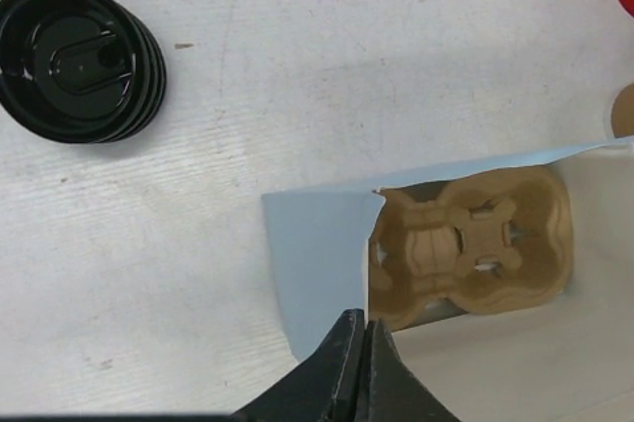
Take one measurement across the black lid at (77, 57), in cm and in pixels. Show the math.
Actual span ≈ 8.9 cm
Edge pixels: (29, 129), (115, 1)
Span in pixels = √((115 − 29)² + (129 − 1)²) = 154 px
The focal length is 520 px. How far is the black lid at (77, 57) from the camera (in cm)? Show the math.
Depth = focal length × actual span / span in pixels = 520 × 8.9 / 154 = 30.1 cm
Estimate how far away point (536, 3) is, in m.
0.443
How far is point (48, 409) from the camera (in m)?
0.358
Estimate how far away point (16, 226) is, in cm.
34.4
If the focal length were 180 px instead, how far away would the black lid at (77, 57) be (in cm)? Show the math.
Depth = focal length × actual span / span in pixels = 180 × 8.9 / 154 = 10.4 cm
